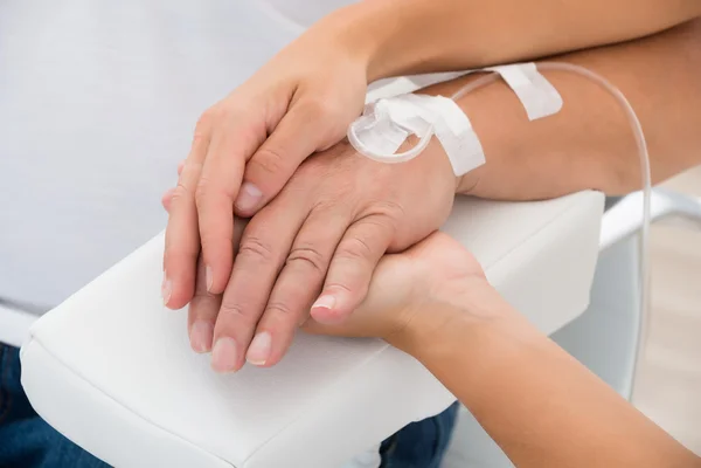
(1) Looking at the picture, what's the actual width of the white cushion, in centimetres? Answer in JSON.
Solution: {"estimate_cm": 16.1}
(2) What's the range from the camera to the white cushion, in centimetres? Answer in JSON.
Solution: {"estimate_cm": 72.5}
